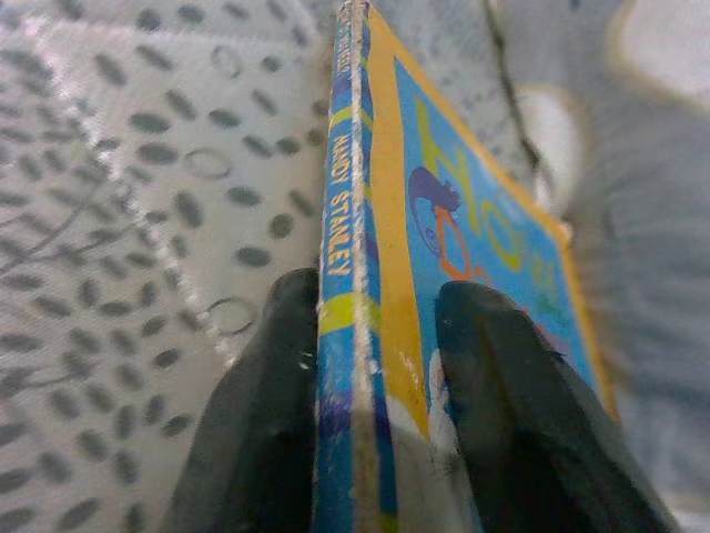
Q: Check if the spot at column 438, row 362 is closer to camera than the spot at column 417, row 164. Yes or no?
A: yes
Q: Check if the spot at column 666, row 263 is closer to camera than the spot at column 242, row 136. Yes or no?
A: no
Q: Check if the spot at column 85, row 117 is closer to camera than the spot at column 641, row 264. Yes or no?
A: yes
